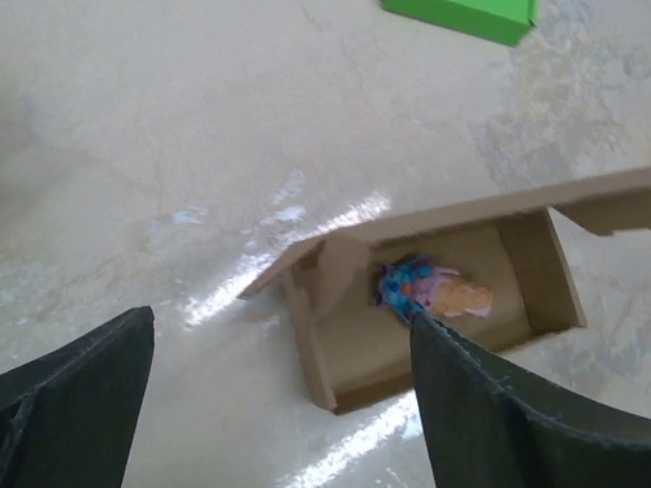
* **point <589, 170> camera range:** 42.9 cm.
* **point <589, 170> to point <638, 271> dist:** 9.1 cm.
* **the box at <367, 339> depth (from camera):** 35.3 cm.
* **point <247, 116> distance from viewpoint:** 37.3 cm.
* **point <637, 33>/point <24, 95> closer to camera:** Point <24, 95>.
